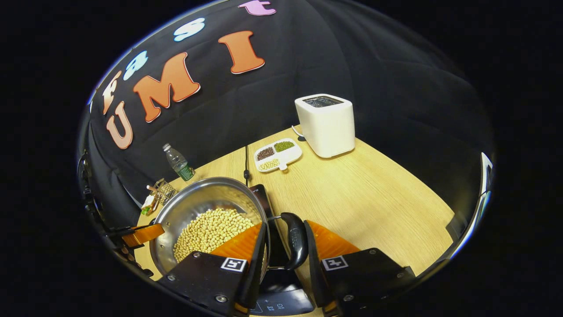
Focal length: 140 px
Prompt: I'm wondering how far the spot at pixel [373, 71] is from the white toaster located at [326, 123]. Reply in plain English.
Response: They're about 59 centimeters apart.

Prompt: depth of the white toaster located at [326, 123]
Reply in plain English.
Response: 30 centimeters from the camera.

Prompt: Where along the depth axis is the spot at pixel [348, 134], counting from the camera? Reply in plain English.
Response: Roughly 32 centimeters from the viewpoint.

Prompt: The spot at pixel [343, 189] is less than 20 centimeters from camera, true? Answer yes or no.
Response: No.

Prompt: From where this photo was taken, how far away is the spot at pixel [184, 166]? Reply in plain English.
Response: Its depth is about 44 centimeters.

